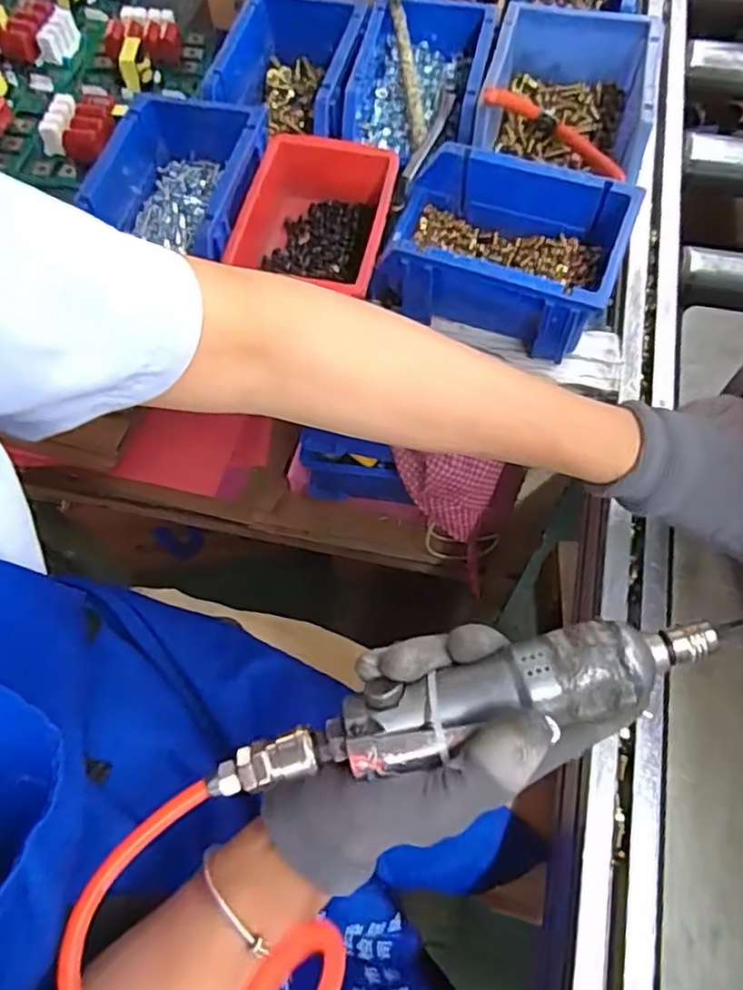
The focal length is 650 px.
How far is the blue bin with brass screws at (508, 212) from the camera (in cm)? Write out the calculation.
Edges: (401, 215), (617, 282)
Real span ≈ 15.3 cm
Span in pixels = √((617 − 401)² + (282 − 215)²) = 226 px
Depth = focal length × real span ÷ span in pixels = 650 × 15.3 ÷ 226 = 44.0 cm
